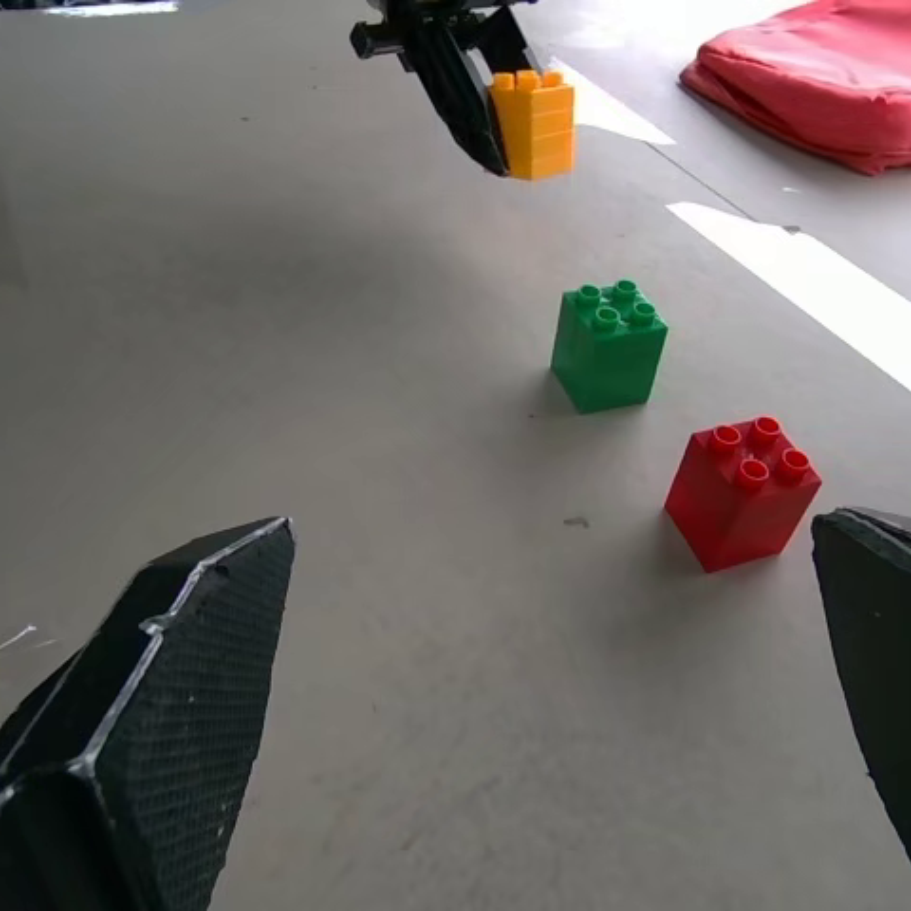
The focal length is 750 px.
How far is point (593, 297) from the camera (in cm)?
28.4
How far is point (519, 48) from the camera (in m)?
0.335
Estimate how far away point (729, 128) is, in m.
0.509
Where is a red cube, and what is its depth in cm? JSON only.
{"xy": [741, 494], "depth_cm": 22.1}
